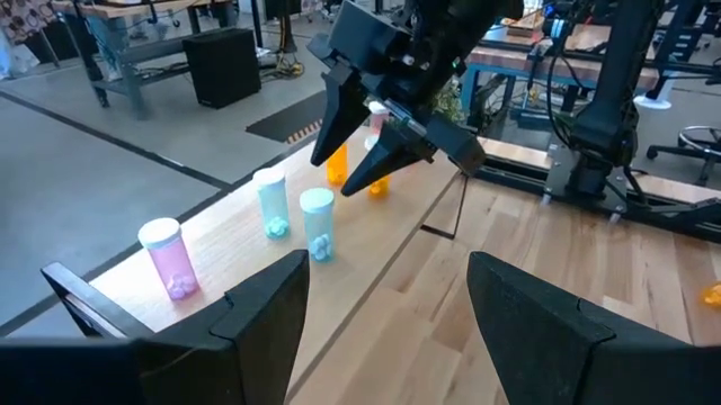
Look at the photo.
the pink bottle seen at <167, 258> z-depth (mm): 249
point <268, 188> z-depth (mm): 304
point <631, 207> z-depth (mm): 589
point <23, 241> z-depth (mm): 1769
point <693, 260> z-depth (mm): 520
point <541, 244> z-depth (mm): 547
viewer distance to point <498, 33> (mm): 1688
